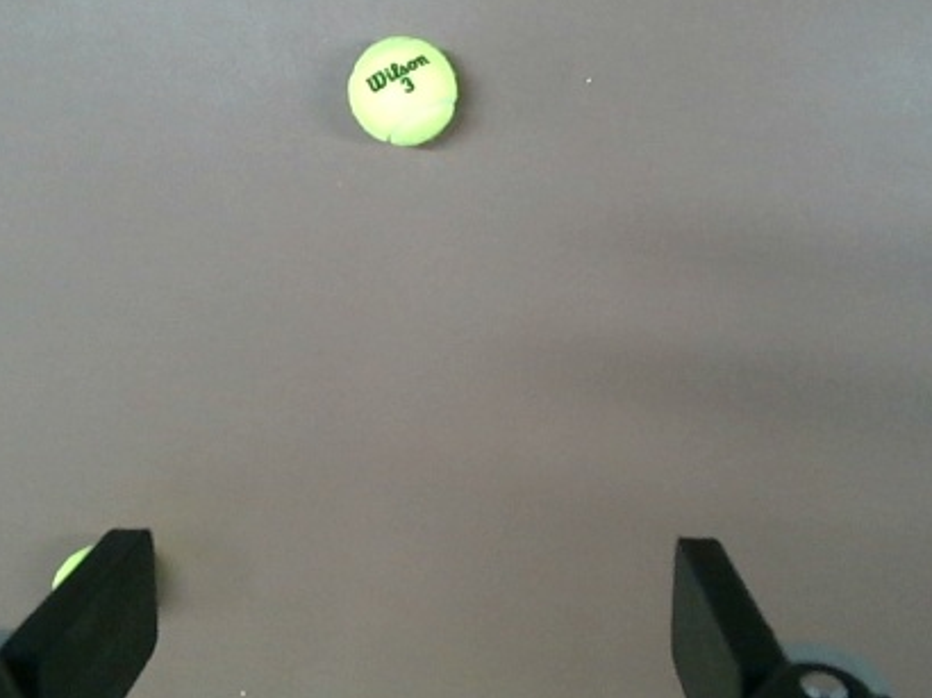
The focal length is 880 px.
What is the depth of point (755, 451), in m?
0.63
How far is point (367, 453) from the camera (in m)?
0.64
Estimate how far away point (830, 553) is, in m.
0.64
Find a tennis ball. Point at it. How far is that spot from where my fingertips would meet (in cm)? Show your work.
Where the fingertips would meet: pixel (415, 586), depth ≈ 16.4 cm
Tennis ball: pixel (401, 85), depth ≈ 53.8 cm
Forward = object depth − fingertip depth = 53.8 − 16.4 = 37.4 cm
Right of the fingertips ≈ -3.2 cm
Down from the fingertips ≈ -16.5 cm
Total distance = √(forward² + right² + down²) = √(37.4² + (-3.2)² + (-16.5)²) = 41.0 cm
